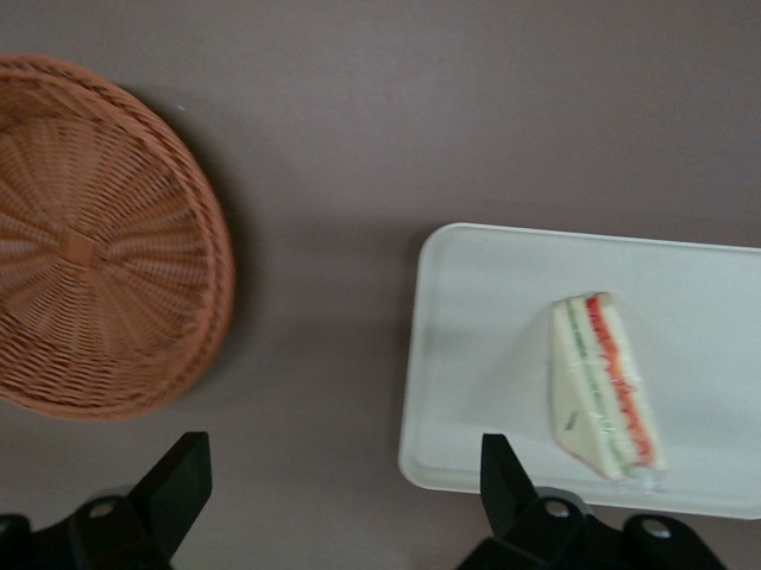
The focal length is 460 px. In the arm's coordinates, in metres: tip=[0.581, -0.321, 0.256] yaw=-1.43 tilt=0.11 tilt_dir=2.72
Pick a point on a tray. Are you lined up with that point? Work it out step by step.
Tray: pixel (490, 279)
Spot straight below the gripper: (385, 276)
Error right in the picture ≈ 0.092 m
Error up in the picture ≈ -0.002 m
Picture right, in the arm's axes = (cos(yaw), sin(yaw)) = (cos(-1.43), sin(-1.43)) = (0.140, -0.990)
Picture up, in the arm's axes = (-sin(yaw), cos(yaw)) = (0.990, 0.140)
Move = error right · picture right + error up · picture up = 0.092 · (0.140, -0.990) + (-0.002) · (0.990, 0.140) = (0.011, -0.091) m
Target = tip + move = (0.581, -0.321) + (0.011, -0.091) = (0.592, -0.412) m
Length of the move = √(0.011² + (-0.091)²) = 0.092 m
Lined up (within 0.02 m)? 0.092 ≥ 0.02, so no
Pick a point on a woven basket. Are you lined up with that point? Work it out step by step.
Woven basket: pixel (117, 260)
Spot straight below the gripper: (385, 276)
Error right in the picture ≈ -0.233 m
Error up in the picture ≈ 0.019 m
Picture right, in the arm's axes = (cos(yaw), sin(yaw)) = (cos(-1.43), sin(-1.43)) = (0.140, -0.990)
Picture up, in the arm's axes = (-sin(yaw), cos(yaw)) = (0.990, 0.140)
Move = error right · picture right + error up · picture up = -0.233 · (0.140, -0.990) + 0.019 · (0.990, 0.140) = (-0.014, 0.233) m
Target = tip + move = (0.581, -0.321) + (-0.014, 0.233) = (0.567, -0.088) m
Length of the move = √((-0.014)² + 0.233²) = 0.233 m
Lined up (within 0.02 m)? 0.233 ≥ 0.02, so no
